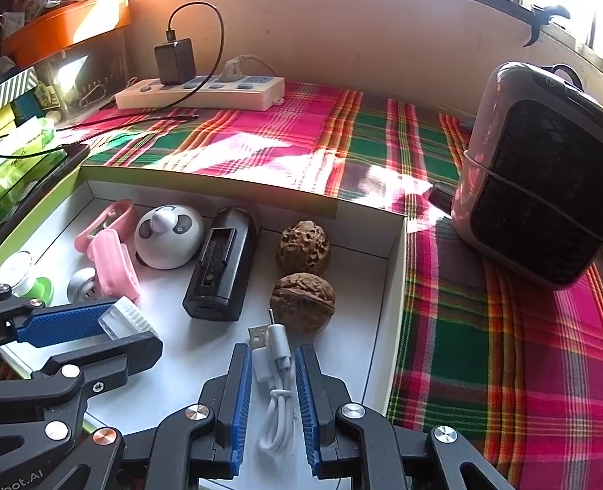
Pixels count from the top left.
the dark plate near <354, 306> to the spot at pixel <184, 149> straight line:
No dark plate in this image
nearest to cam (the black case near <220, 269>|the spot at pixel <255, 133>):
The black case near <220, 269>
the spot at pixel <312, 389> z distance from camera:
85 millimeters
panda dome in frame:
YES
